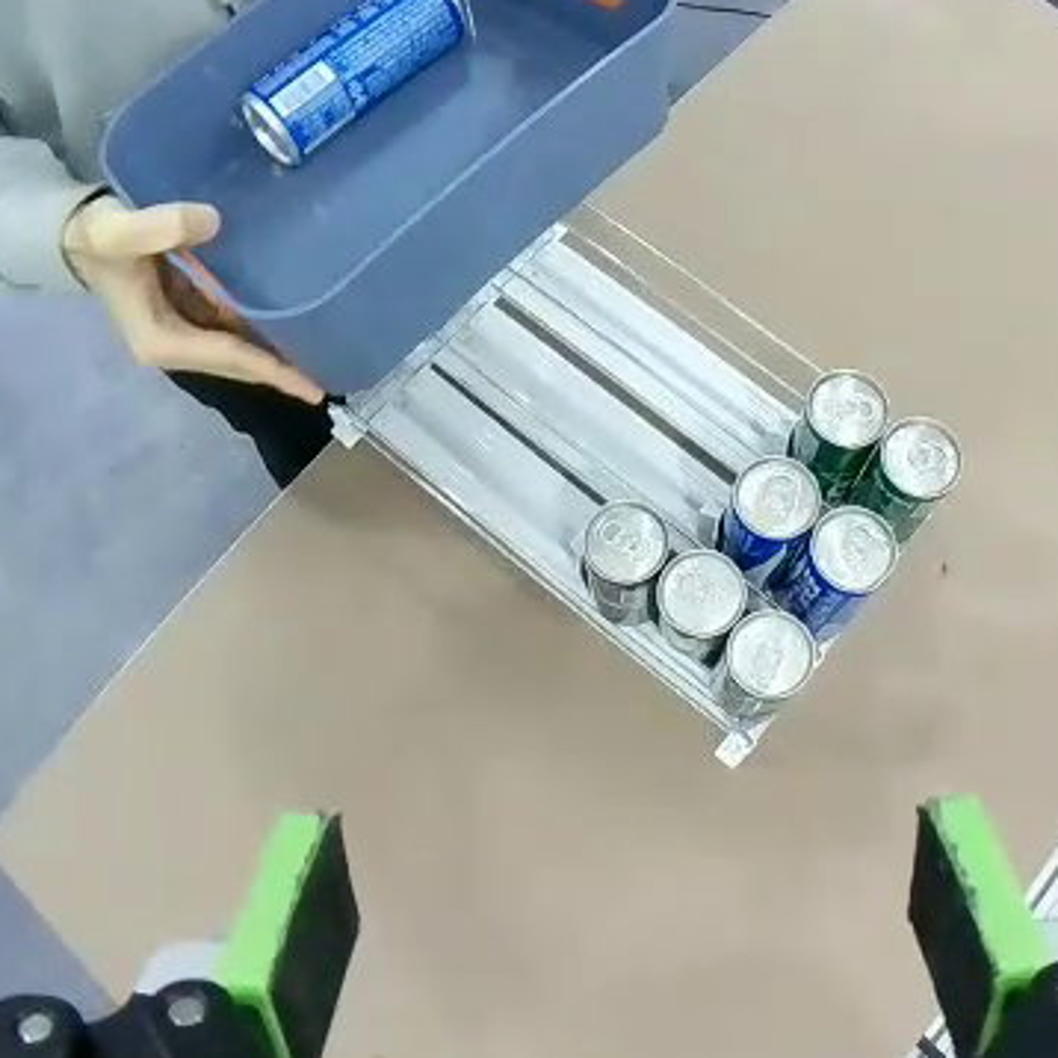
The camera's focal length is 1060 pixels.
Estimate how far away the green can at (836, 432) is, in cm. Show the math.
Physical size ≈ 4.8 cm
Edges: (802, 417), (874, 450)
Apparent size = √((874 - 802)² + (450 - 417)²) = 79 px
Distance from the camera = focal length · physical size / apparent size = 1060 · 4.8 / 79 = 64.4 cm
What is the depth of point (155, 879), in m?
0.665
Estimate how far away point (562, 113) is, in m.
0.494
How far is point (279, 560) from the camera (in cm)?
74.5
